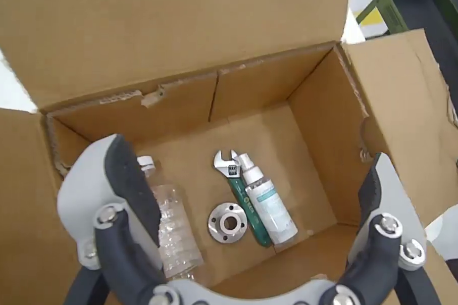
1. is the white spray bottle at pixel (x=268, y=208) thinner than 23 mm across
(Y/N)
N
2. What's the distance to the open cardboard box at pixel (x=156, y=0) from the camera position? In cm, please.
17.8 cm
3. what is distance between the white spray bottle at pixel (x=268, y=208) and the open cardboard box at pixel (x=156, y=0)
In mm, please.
264 mm
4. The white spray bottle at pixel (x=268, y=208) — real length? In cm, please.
13.5 cm
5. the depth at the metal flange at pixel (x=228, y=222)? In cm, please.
33.8 cm
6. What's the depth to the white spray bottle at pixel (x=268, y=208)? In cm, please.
32.9 cm
